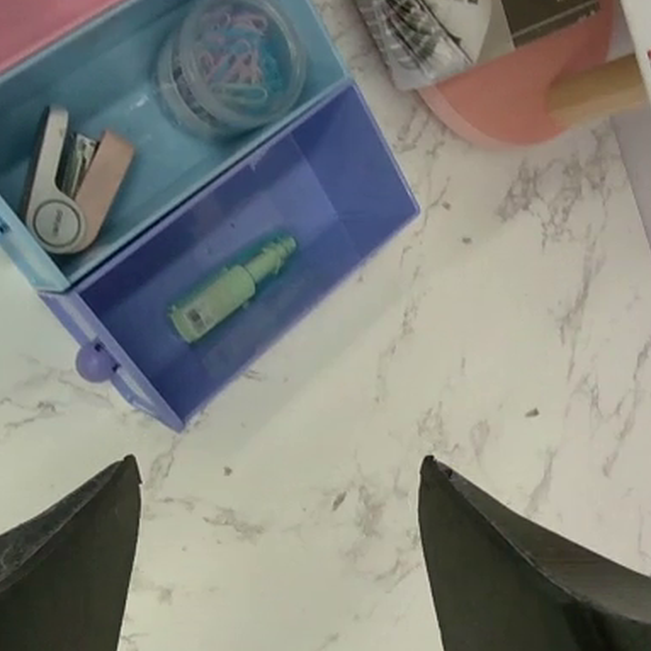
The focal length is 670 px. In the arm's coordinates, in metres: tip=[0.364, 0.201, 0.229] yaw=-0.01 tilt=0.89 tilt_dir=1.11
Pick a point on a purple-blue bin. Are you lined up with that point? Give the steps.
Purple-blue bin: at (340, 189)
Where the gripper would land if it went straight down: (78, 391)
Error right in the picture ≈ 0.141 m
Error up in the picture ≈ 0.109 m
Picture right, in the arm's axes = (cos(yaw), sin(yaw)) = (cos(-0.01), sin(-0.01)) = (1.000, -0.010)
Picture up, in the arm's axes = (-sin(yaw), cos(yaw)) = (0.010, 1.000)
Move = error right × picture right + error up × picture up = 0.141 × (1.000, -0.010) + 0.109 × (0.010, 1.000) = (0.142, 0.108) m
Goal = tip + move = (0.364, 0.201) + (0.142, 0.108) = (0.506, 0.309) m
Length of the move = √(0.142² + 0.108²) = 0.178 m
Lined up (within 0.02 m)? 0.178 ≥ 0.02, so no
